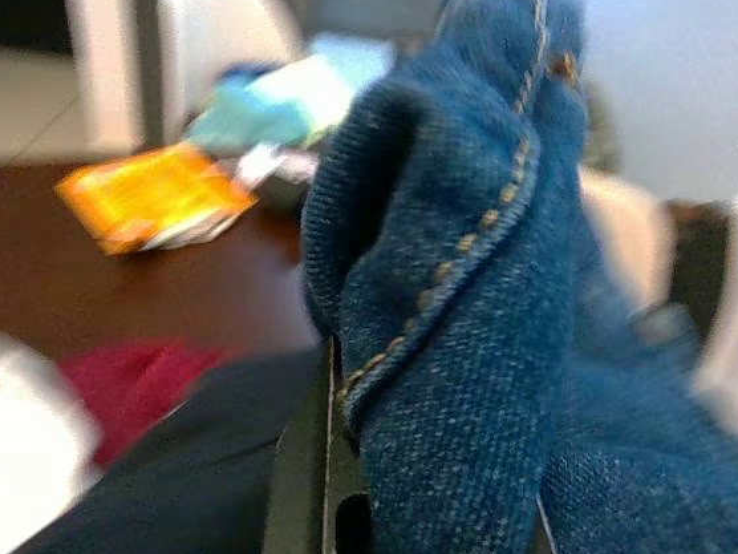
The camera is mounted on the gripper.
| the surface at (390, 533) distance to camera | 0.062 metres |
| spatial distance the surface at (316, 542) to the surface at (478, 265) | 0.036 metres |
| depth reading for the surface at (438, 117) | 0.070 metres |
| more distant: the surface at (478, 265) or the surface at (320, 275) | The surface at (320, 275) |
